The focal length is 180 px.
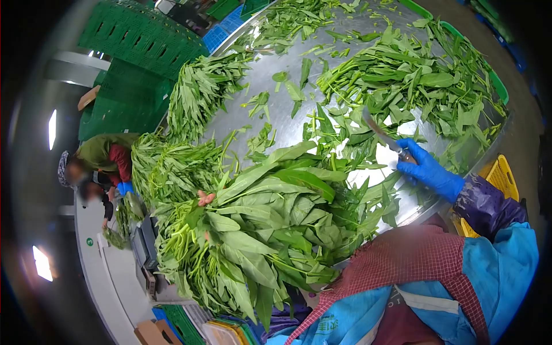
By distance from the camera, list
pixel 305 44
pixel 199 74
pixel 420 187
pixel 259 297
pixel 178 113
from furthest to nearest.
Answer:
1. pixel 178 113
2. pixel 199 74
3. pixel 305 44
4. pixel 420 187
5. pixel 259 297

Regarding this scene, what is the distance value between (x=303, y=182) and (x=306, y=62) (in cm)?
47.4

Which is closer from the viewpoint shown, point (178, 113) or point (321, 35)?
point (321, 35)

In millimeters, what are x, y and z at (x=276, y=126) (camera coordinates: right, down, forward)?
(-16, -163, 568)

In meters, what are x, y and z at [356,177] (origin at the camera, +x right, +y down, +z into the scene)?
(0.198, 0.004, 0.440)

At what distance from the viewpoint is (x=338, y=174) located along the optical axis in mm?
319

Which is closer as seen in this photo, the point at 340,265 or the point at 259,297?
the point at 259,297

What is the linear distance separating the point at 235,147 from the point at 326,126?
0.33m

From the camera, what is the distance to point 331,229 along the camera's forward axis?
0.33 m

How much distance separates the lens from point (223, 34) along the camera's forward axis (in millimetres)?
1724

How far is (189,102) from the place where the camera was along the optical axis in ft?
2.18

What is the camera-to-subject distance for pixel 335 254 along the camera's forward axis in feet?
1.43

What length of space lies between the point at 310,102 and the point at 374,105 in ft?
0.64

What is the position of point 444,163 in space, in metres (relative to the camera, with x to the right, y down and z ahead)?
(0.434, -0.034, 0.322)

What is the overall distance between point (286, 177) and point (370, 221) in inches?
10.47

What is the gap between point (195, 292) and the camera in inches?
17.88

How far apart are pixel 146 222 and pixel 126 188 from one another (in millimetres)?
300

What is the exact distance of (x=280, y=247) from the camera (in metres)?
0.28

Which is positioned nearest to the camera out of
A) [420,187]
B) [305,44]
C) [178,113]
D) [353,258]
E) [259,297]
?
[259,297]

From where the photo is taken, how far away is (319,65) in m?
0.50

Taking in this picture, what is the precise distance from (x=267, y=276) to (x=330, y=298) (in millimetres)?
112

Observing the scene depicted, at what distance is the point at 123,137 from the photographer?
79.8cm

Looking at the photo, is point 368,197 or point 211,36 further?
point 211,36
